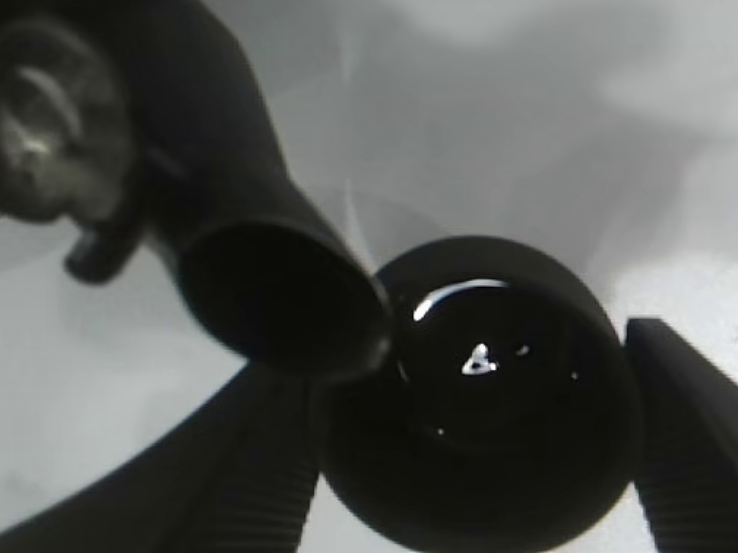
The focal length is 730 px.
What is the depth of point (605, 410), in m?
0.098
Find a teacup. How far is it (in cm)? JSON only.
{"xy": [490, 473], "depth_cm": 12.7}
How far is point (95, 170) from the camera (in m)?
0.064
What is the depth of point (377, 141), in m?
0.151
